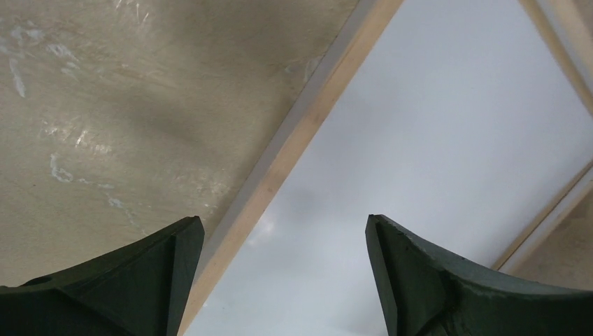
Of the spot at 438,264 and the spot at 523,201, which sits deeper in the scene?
spot at 523,201
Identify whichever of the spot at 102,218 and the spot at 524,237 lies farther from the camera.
spot at 524,237
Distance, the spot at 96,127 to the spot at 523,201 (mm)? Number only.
397
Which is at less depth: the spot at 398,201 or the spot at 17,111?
spot at 17,111
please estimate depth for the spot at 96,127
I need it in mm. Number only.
167
